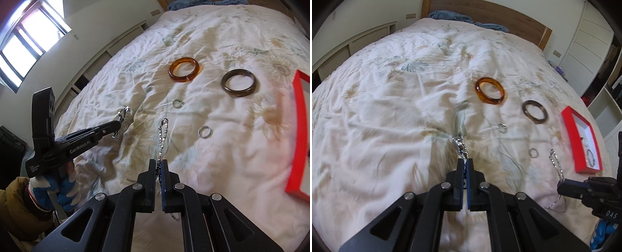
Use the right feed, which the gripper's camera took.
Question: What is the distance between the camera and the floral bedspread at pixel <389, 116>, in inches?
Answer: About 6.4 inches.

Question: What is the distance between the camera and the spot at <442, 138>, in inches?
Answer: About 6.3 inches.

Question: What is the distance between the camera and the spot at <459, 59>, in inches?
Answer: About 13.4 inches.

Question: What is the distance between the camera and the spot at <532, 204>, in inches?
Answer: About 2.1 inches.

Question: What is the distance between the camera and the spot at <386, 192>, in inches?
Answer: About 4.0 inches.

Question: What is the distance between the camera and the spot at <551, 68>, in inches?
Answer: About 30.7 inches.

